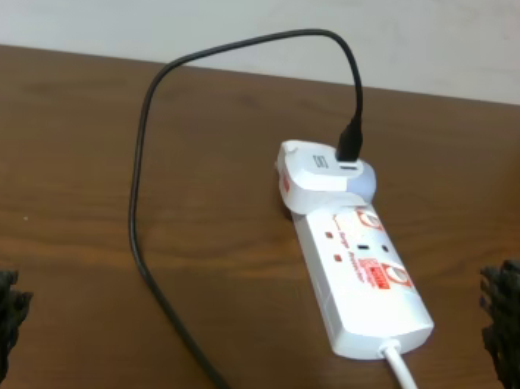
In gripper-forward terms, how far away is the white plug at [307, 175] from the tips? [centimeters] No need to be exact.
23 cm

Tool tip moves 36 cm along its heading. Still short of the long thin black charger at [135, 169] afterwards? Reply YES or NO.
NO

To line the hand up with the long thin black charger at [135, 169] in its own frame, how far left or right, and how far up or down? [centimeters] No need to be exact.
9 cm left; 11 cm down

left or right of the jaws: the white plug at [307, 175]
right

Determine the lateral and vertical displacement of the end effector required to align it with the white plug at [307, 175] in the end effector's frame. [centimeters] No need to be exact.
5 cm right; 10 cm down

